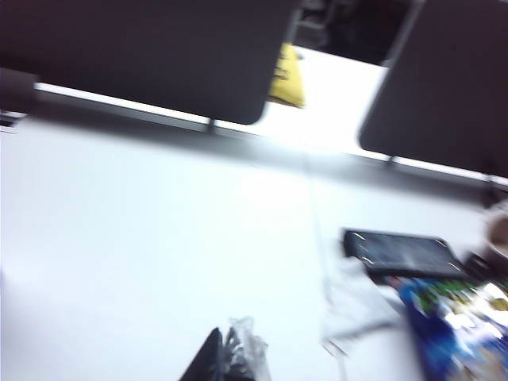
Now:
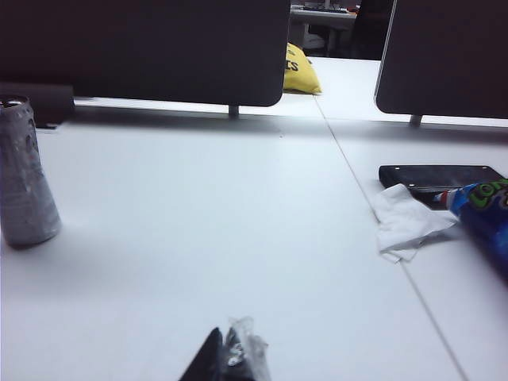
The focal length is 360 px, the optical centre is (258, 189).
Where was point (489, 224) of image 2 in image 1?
[426, 329]
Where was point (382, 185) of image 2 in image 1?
[343, 249]
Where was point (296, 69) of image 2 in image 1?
[285, 78]
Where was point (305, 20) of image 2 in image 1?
out of view
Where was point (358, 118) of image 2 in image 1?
[336, 149]
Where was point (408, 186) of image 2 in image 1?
[363, 260]
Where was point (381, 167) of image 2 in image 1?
[345, 231]
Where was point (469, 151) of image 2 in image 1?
[432, 208]
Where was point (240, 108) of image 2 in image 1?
[220, 122]
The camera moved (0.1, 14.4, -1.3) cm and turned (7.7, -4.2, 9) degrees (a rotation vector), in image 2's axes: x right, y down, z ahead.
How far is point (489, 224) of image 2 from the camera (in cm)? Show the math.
In image 1: (426, 329)
Lens distortion: small
Corrected for the turn = (426, 329) rotated by (-7.7, 4.2, -9) degrees = (497, 361)
Parallax in y = 361 - 224 = 137 px
Pixels from centre = 361 - 189 = 172 px
Depth = (focal length · move down - pixels from centre · move ahead) / parallax = (360 · 14.4 - 172 · (-1.3)) / 137 = (5184 - (-223.6)) / 137 = 5407.6 / 137 = 39.5 cm
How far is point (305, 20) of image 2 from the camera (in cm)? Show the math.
In image 1: out of view, so can't triangulate
Depth ≈ 334.6 cm
